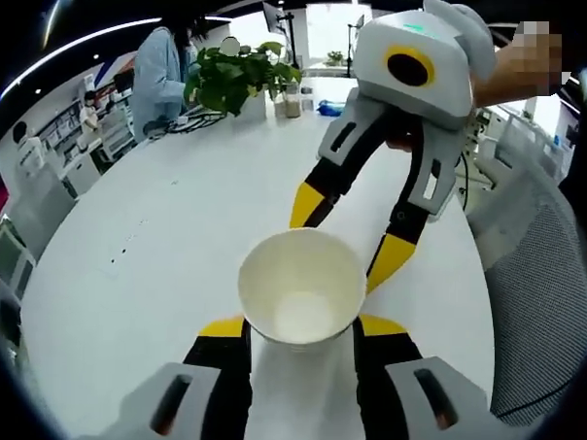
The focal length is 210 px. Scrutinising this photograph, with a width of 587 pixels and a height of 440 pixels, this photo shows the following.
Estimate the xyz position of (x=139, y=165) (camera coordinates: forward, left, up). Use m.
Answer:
(0.546, 0.534, 0.188)

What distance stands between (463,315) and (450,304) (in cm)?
2.5

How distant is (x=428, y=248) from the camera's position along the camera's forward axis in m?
0.24

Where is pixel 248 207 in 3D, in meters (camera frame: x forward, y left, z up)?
(0.332, 0.074, 0.021)

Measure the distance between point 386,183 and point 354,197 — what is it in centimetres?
8.2

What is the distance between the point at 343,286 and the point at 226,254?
0.19 meters

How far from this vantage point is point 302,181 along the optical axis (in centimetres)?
37.1

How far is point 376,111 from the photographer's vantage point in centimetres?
12.5

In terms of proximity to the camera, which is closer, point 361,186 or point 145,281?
point 145,281

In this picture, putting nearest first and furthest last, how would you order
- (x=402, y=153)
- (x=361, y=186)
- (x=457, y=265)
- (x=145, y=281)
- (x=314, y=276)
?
(x=314, y=276) → (x=457, y=265) → (x=145, y=281) → (x=361, y=186) → (x=402, y=153)

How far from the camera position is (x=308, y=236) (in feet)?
0.43

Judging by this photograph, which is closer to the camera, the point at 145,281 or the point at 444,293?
the point at 444,293

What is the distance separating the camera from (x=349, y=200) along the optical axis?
12.75 inches

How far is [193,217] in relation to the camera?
1.078 ft

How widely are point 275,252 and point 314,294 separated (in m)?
0.04

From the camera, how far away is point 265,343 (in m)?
0.18

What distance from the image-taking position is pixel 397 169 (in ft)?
1.25

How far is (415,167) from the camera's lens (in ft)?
0.39

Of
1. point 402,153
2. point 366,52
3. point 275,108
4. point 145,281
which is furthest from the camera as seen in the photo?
point 275,108

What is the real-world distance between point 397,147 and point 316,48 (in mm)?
5717

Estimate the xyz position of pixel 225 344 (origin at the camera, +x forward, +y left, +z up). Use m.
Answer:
(0.075, 0.030, -0.055)

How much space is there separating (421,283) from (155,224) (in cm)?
44.2
